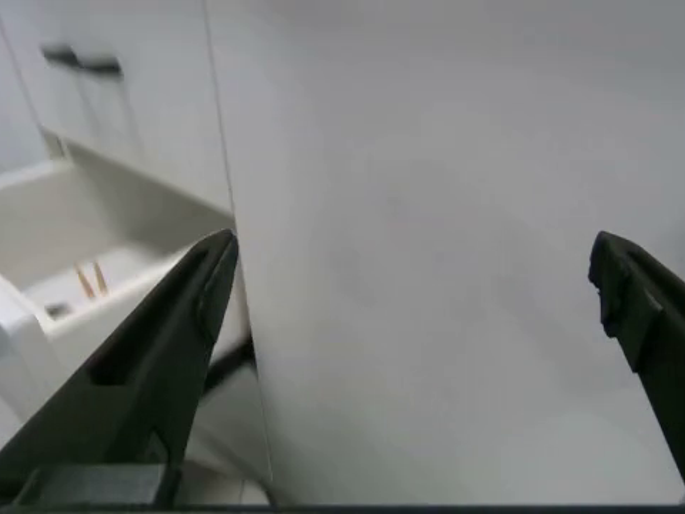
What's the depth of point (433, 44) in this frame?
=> Around 24 centimetres.
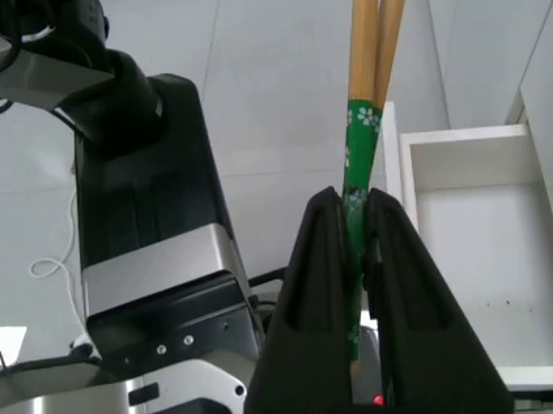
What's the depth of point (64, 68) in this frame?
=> Around 35 centimetres.
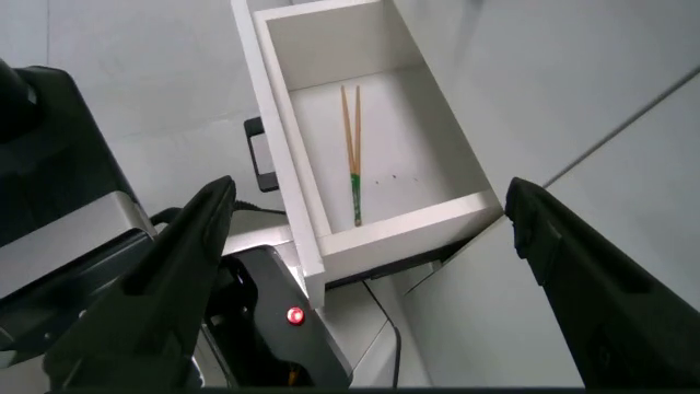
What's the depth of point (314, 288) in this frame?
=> Around 34 centimetres.
